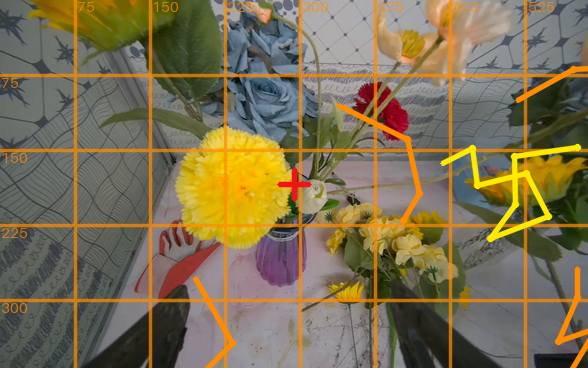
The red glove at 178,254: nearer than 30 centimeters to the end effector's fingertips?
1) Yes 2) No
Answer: 2
